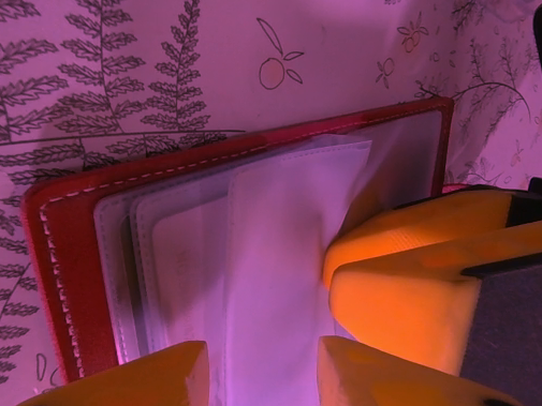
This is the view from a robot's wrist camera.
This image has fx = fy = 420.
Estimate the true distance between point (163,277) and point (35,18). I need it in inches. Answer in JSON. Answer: {"estimate_in": 2.3}
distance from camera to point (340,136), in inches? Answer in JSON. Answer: {"estimate_in": 5.0}
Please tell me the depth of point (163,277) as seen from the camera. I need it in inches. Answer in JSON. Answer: {"estimate_in": 3.8}
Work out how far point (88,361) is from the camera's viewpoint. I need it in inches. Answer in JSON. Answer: {"estimate_in": 3.5}
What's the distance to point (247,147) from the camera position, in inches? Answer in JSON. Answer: {"estimate_in": 4.2}
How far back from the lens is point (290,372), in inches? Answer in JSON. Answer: {"estimate_in": 5.8}
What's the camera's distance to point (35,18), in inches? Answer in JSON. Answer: {"estimate_in": 2.7}
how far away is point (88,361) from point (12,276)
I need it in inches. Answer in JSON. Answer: {"estimate_in": 1.0}
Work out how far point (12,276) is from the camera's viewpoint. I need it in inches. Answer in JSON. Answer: {"estimate_in": 3.1}
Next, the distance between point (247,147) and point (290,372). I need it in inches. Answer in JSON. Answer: {"estimate_in": 3.4}
